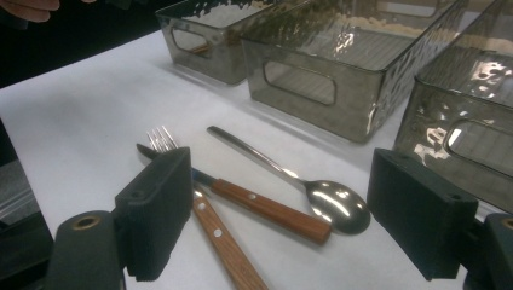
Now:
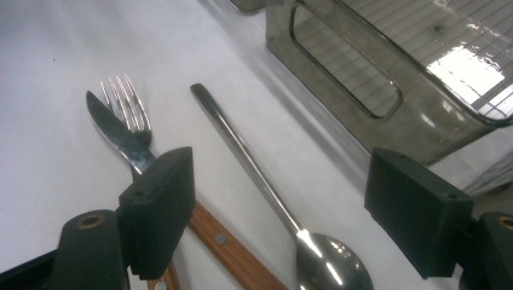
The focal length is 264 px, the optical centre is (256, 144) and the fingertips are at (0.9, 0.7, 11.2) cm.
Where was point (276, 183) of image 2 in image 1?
[280, 164]
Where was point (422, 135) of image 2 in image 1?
[357, 101]
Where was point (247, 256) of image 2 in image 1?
[272, 200]
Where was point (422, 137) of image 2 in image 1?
[358, 102]
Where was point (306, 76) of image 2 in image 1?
[283, 105]
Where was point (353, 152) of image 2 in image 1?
[326, 138]
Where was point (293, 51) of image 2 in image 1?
[271, 93]
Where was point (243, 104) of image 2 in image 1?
[245, 130]
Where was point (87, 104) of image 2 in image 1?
[138, 151]
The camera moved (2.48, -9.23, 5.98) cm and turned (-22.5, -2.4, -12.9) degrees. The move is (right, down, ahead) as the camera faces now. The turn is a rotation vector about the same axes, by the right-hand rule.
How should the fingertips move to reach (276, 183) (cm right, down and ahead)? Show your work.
Match in image 1: (280, 164)
Lens distortion: small
Without the rotation = (280, 164) rotated by (22.5, 2.4, 12.9) degrees = (299, 65)
Parallax in y = 65 - 183 = -118 px
Pixels from centre = 65 - 144 = -79 px
Depth = (focal length * move down - pixels from centre * move ahead) / parallax = (264 * (-9.23) - (-79) * 5.98) / (-118) = (-2436.72 - (-472.42)) / (-118) = -1964.3 / (-118) = 16.6 cm
Right of the camera = (x - centre x) * depth / focal length = (276 - 256) * 16.6 / 264 = 1.3 cm
Down from the camera = (y - centre y) * depth / focal length = (183 - 144) * 16.6 / 264 = 2.5 cm
From the fingertips = (right, down, depth) - fingertips = (1.3, 2.5, 16.6) - (0.9, 0.7, 11.2) = (0.4, 1.8, 5.4) cm
Is that point where the fingertips would close? no
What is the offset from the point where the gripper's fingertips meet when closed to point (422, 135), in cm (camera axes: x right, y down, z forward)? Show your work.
Match in image 1: (357, 101)
Lens distortion: small
Without the rotation = (357, 101) rotated by (22.5, 2.4, 12.9) degrees = (406, 11)
Parallax in y = 11 - 135 = -124 px
Pixels from centre = 11 - 144 = -133 px
Depth = (focal length * move down - pixels from centre * move ahead) / parallax = (264 * (-9.23) - (-133) * 5.98) / (-124) = (-2436.72 - (-795.34)) / (-124) = -1641.38 / (-124) = 13.2 cm
Right of the camera = (x - centre x) * depth / focal length = (422 - 256) * 13.2 / 264 = 8.3 cm
Down from the camera = (y - centre y) * depth / focal length = (135 - 144) * 13.2 / 264 = -0.5 cm
From the fingertips = (right, down, depth) - fingertips = (8.3, -0.5, 13.2) - (0.9, 0.7, 11.2) = (7.4, -1.2, 2.0) cm
Is that point where the fingertips would close? no
